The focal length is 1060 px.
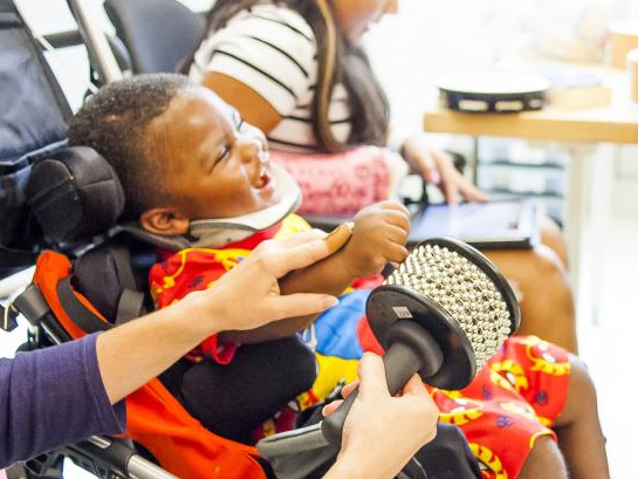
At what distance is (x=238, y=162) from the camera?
1449 mm

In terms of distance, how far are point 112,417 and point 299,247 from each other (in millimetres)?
270

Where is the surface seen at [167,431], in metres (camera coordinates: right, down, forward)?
(-0.17, 0.22, 1.23)

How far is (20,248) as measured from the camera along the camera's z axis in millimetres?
1422

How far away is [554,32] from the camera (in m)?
2.59

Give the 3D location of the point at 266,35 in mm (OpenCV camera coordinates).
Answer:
(-87, -342, 1804)

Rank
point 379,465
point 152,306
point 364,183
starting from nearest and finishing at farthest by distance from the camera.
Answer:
point 379,465, point 152,306, point 364,183

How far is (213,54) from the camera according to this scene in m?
1.81

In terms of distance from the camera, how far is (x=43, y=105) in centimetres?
163

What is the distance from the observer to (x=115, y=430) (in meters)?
1.18

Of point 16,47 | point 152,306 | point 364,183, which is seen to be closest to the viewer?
point 152,306

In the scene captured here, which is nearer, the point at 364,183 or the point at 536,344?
the point at 536,344

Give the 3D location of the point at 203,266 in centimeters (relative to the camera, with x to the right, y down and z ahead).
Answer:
(-14, 3, 134)

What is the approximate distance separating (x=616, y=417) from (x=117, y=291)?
1.38 m

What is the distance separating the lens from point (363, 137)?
2038 mm

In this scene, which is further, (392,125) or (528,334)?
(392,125)

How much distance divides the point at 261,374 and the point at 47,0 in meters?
1.91

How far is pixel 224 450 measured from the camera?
1.22 meters

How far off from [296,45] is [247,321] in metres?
0.79

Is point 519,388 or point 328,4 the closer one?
point 519,388

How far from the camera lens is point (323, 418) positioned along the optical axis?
95 cm

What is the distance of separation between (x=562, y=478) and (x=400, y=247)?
1.23 feet

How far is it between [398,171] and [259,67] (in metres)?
0.37
